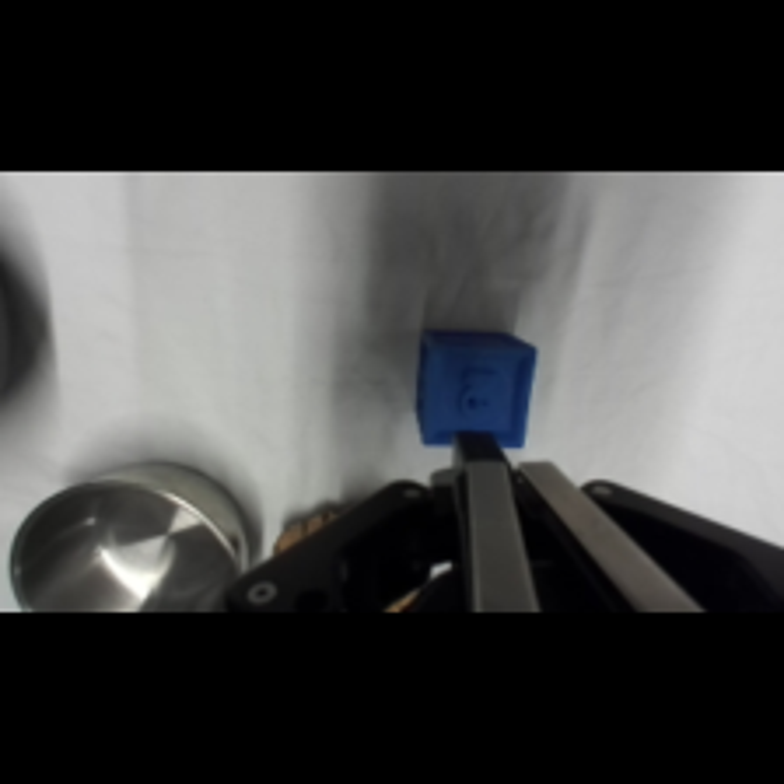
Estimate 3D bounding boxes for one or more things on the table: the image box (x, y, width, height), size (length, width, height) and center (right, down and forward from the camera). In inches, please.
blue cube: [416, 332, 120, 116]; [2.3, 2.2, 2.0]; [1.7, -0.2, 9.6] in

